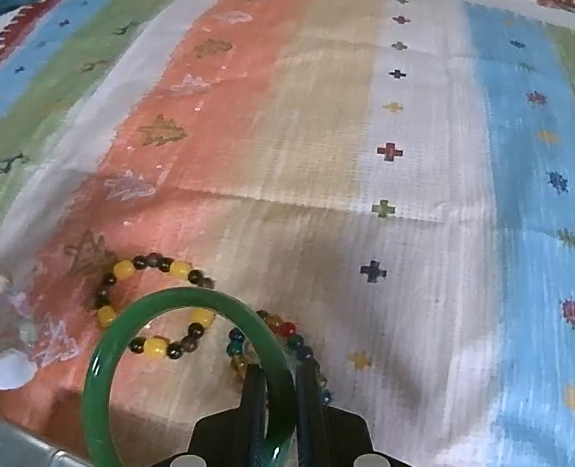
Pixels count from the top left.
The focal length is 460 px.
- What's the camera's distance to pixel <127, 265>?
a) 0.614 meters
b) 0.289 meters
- b
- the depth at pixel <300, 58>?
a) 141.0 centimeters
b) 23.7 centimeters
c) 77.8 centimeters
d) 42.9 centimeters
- d
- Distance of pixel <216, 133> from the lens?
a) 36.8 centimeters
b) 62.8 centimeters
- a
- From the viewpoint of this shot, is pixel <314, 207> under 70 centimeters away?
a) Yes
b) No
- a
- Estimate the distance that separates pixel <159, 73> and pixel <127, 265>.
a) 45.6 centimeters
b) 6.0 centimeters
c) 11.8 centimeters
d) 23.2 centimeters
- d
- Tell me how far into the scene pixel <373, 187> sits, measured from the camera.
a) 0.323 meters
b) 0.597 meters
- a
